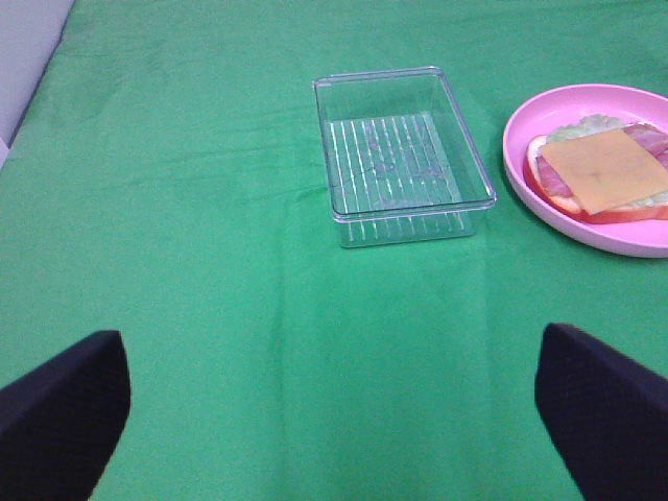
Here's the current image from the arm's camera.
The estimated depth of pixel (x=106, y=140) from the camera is 21.3 inches.
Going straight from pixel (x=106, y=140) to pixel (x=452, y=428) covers 17.1 inches.
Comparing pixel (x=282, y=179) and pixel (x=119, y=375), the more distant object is pixel (x=282, y=179).
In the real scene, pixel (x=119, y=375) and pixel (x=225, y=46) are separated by 23.6 inches, point to point.
